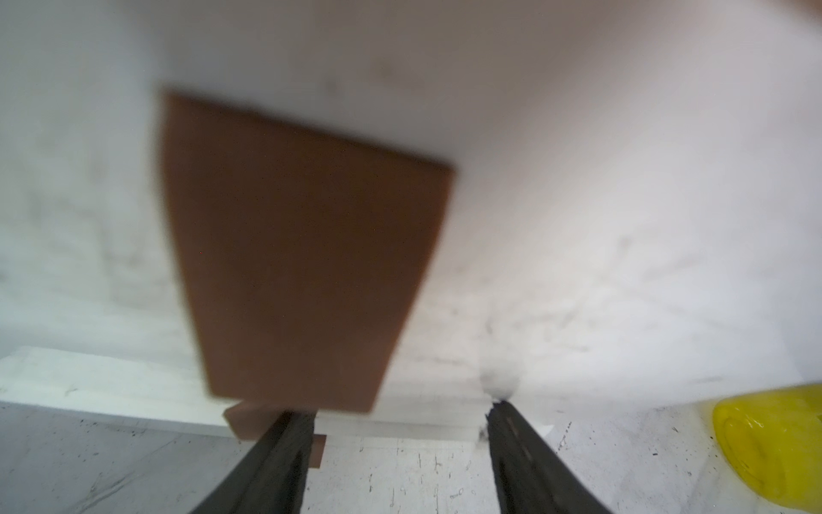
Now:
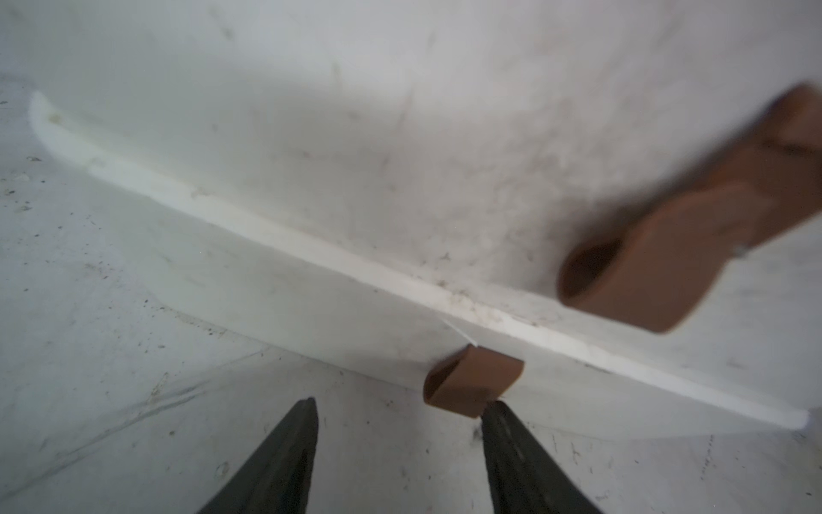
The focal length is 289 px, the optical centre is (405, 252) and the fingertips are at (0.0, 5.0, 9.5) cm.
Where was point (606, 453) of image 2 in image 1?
[465, 459]
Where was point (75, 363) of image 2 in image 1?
[31, 481]
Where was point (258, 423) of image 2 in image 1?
[173, 494]
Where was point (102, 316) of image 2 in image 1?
[49, 440]
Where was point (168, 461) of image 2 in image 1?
out of view
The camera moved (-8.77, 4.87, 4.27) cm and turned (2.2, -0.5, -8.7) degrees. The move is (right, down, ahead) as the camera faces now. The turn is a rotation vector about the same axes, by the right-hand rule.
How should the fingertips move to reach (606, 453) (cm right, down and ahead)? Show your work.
In image 1: (465, 459)
Lens distortion: small
Without the rotation = (465, 459) rotated by (-2.2, 0.5, 8.7) degrees = (436, 484)
Shift in x = 436 - 606 = -170 px
Pixels from centre = 436 - 405 = 31 px
Depth = (focal length × move right - pixels from centre × move ahead) / shift = (289 × (-8.77) - 31 × 4.27) / (-170) = (-2534.53 - 132.37) / (-170) = -2666.9 / (-170) = 15.7 cm
Right of the camera ≈ 11.0 cm
Down from the camera ≈ 10.3 cm
Offset = (right, down, depth) - fingertips = (11.0, 10.3, 15.7) - (0.0, 5.0, 9.5) = (11.0, 5.3, 6.2) cm
Between the fingers? no
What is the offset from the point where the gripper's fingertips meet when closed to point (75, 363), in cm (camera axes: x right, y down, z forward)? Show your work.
In image 1: (31, 481)
Lens distortion: small
Without the rotation = (31, 481) rotated by (-2.2, 0.5, 8.7) degrees = (-4, 436)
Shift in x = -4 - 75 = -79 px
Pixels from centre = -4 - 405 = -409 px
Depth = (focal length × move right - pixels from centre × move ahead) / shift = (289 × (-8.77) - (-409) × 4.27) / (-79) = (-2534.53 - (-1746.43)) / (-79) = -788.1 / (-79) = 10.0 cm
Right of the camera ≈ -11.4 cm
Down from the camera ≈ 3.6 cm
Offset = (right, down, depth) - fingertips = (-11.4, 3.6, 10.0) - (0.0, 5.0, 9.5) = (-11.4, -1.4, 0.5) cm
Between the fingers? no
